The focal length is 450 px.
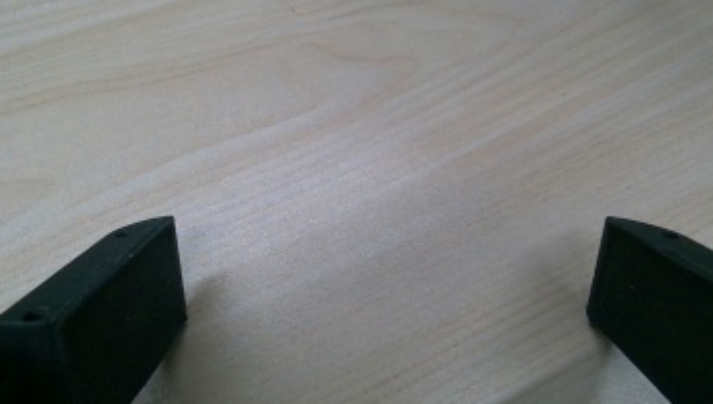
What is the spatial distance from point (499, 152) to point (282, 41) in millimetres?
83

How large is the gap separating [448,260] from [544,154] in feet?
0.16

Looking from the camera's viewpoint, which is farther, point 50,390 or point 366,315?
point 366,315

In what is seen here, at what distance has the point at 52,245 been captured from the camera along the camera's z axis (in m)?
0.12

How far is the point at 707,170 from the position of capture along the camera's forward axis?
0.453 ft

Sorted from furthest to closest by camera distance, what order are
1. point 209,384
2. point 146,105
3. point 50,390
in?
1. point 146,105
2. point 209,384
3. point 50,390

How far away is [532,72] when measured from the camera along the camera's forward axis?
155 mm

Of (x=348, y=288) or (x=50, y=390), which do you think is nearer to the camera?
(x=50, y=390)

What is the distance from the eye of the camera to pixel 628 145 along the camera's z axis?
0.14 m

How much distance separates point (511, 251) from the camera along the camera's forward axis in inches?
4.81

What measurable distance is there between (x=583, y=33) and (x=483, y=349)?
0.12 metres

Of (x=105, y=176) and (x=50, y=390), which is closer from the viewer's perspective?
(x=50, y=390)

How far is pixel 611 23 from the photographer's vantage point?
0.553 ft

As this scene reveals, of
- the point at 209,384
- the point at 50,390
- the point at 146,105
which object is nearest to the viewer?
the point at 50,390

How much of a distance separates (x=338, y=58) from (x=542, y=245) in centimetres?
9.0

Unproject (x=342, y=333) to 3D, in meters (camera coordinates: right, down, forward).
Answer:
(-0.004, 0.033, 0.110)

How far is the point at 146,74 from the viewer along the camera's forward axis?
0.15 m

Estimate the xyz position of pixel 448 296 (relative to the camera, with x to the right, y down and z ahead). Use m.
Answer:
(0.024, 0.025, 0.116)

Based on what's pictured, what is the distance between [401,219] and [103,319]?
0.08 meters

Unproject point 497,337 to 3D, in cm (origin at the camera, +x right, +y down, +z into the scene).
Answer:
(3.5, 3.4, 11.1)

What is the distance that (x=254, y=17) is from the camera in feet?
0.53

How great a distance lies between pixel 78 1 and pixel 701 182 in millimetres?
220

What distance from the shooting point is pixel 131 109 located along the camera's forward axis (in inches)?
5.47
